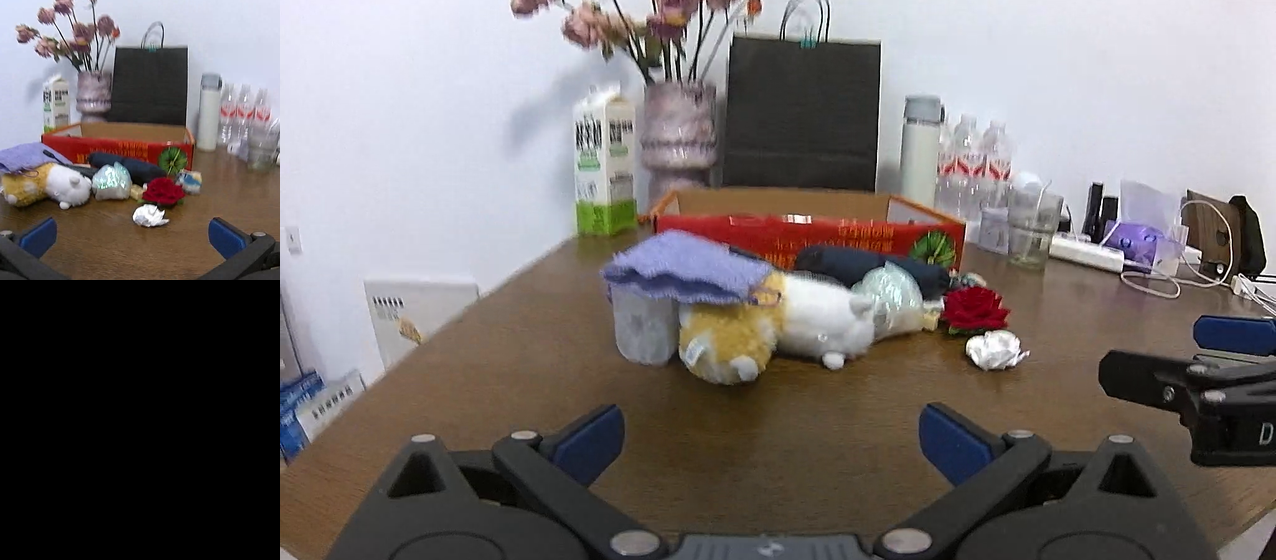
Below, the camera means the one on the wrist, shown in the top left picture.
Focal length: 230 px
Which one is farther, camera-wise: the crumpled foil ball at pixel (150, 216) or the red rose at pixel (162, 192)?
the red rose

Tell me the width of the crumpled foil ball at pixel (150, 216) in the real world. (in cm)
about 4cm

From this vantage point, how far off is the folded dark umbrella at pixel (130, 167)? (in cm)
about 40cm

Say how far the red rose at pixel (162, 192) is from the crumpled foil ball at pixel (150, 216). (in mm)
about 57mm

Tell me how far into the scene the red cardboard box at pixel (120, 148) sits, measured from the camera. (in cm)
about 47cm

